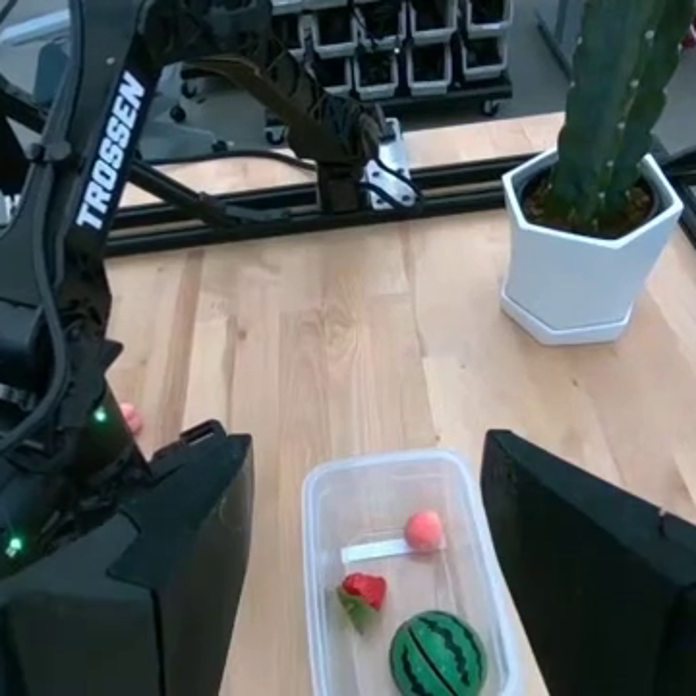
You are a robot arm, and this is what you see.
Q: tool tip to the strawberry at x=360, y=598, distance please
I need it in cm. Format: JSON
A: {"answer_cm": 37}
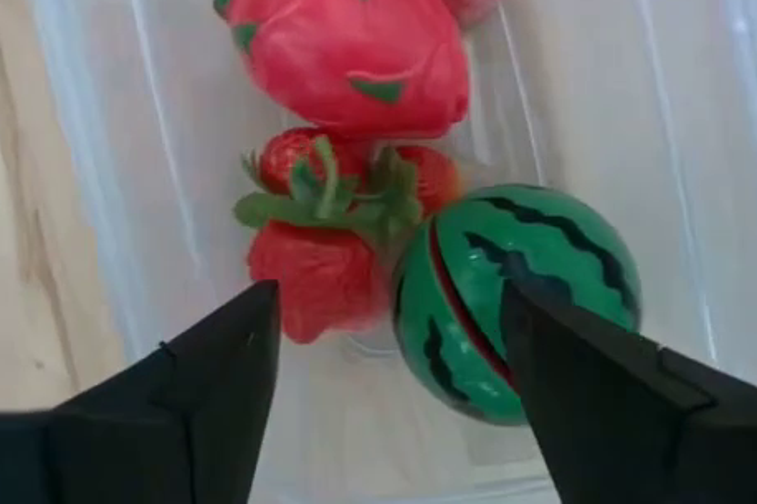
Q: tool tip to the green striped watermelon ball at x=561, y=252, distance please
I need it in cm. Format: JSON
A: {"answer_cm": 4}
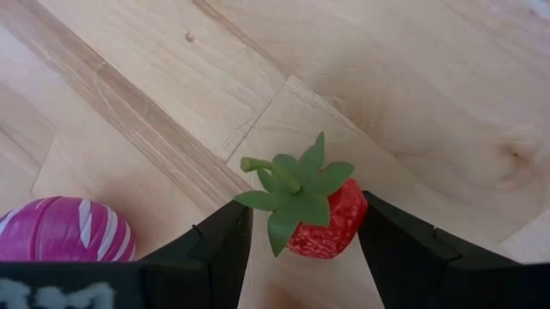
Q: tool tip to the green leafy cap at x=296, y=185, distance please
I need it in cm. Format: JSON
A: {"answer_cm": 3}
